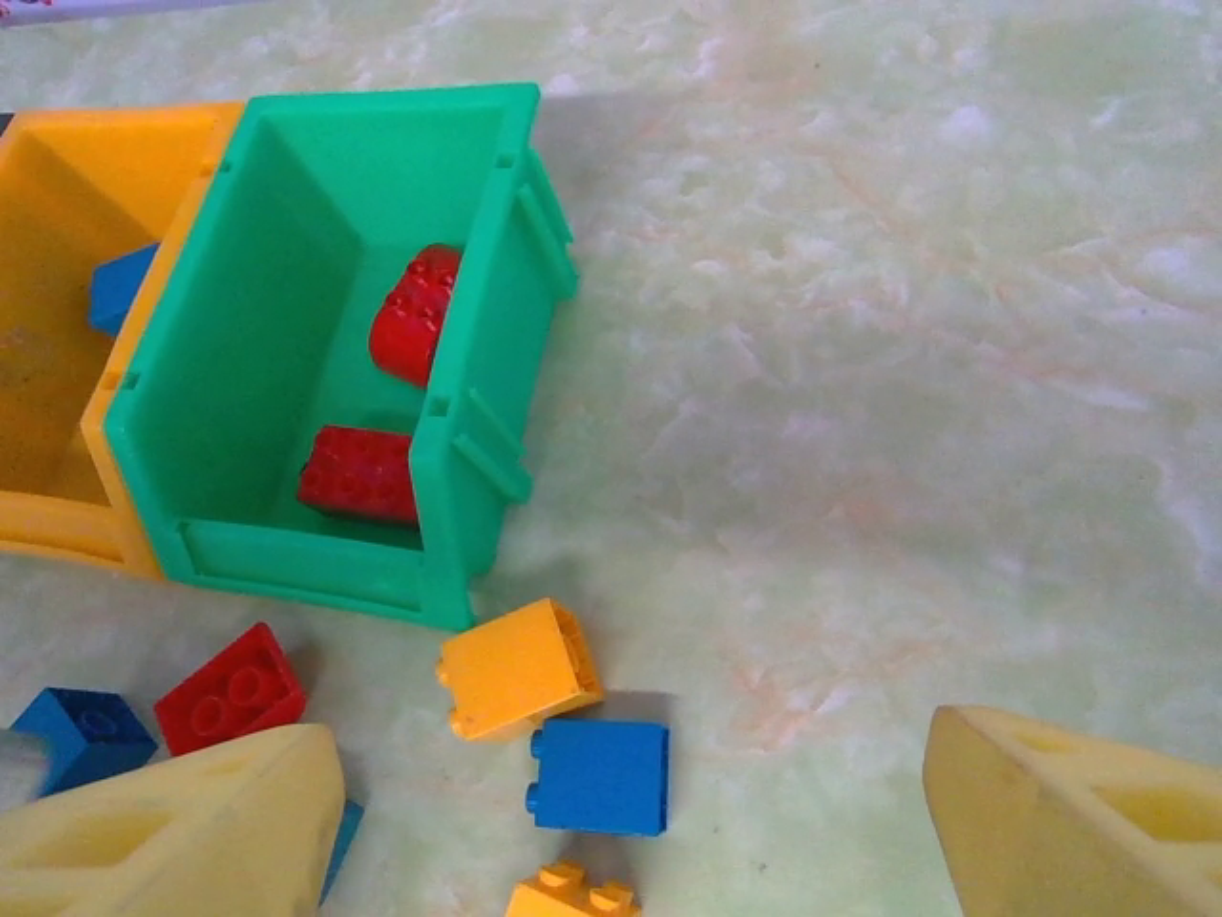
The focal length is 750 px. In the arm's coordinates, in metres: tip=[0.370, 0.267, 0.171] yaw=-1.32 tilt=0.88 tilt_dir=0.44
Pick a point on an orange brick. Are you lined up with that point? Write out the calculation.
Orange brick: at (520, 669)
Spot straight below the gripper: (746, 777)
Error right in the image ≈ -0.063 m
Error up in the image ≈ 0.032 m
Image right, in the arm's axes = (cos(yaw), sin(yaw)) = (cos(-1.32), sin(-1.32)) = (0.248, -0.969)
Image up, in the arm's axes = (-sin(yaw), cos(yaw)) = (0.969, 0.248)
Move = error right · image right + error up · image up = -0.063 · (0.248, -0.969) + 0.032 · (0.969, 0.248) = (0.015, 0.069) m
Goal = tip + move = (0.370, 0.267) + (0.015, 0.069) = (0.385, 0.336) m
Distance to move = √(0.015² + 0.069²) = 0.071 m
Lined up (within 0.02 m)? 0.071 ≥ 0.02, so no
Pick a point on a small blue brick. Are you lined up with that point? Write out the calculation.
Small blue brick: at (604, 772)
Spot straight below the gripper: (746, 777)
Error right in the image ≈ -0.042 m
Error up in the image ≈ 0.002 m
Image right, in the arm's axes = (cos(yaw), sin(yaw)) = (cos(-1.32), sin(-1.32)) = (0.248, -0.969)
Image up, in the arm's axes = (-sin(yaw), cos(yaw)) = (0.969, 0.248)
Move = error right · image right + error up · image up = -0.042 · (0.248, -0.969) + 0.002 · (0.969, 0.248) = (-0.008, 0.041) m
Goal = tip + move = (0.370, 0.267) + (-0.008, 0.041) = (0.362, 0.308) m
Distance to move = √((-0.008)² + 0.041²) = 0.042 m
Lined up (within 0.02 m)? 0.042 ≥ 0.02, so no
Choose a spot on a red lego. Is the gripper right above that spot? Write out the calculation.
Red lego: at (243, 692)
Spot straight below the gripper: (746, 777)
Error right in the image ≈ -0.171 m
Error up in the image ≈ 0.031 m
Image right, in the arm's axes = (cos(yaw), sin(yaw)) = (cos(-1.32), sin(-1.32)) = (0.248, -0.969)
Image up, in the arm's axes = (-sin(yaw), cos(yaw)) = (0.969, 0.248)
Move = error right · image right + error up · image up = -0.171 · (0.248, -0.969) + 0.031 · (0.969, 0.248) = (-0.012, 0.173) m
Goal = tip + move = (0.370, 0.267) + (-0.012, 0.173) = (0.358, 0.440) m
Distance to move = √((-0.012)² + 0.173²) = 0.173 m
Lined up (within 0.02 m)? 0.173 ≥ 0.02, so no
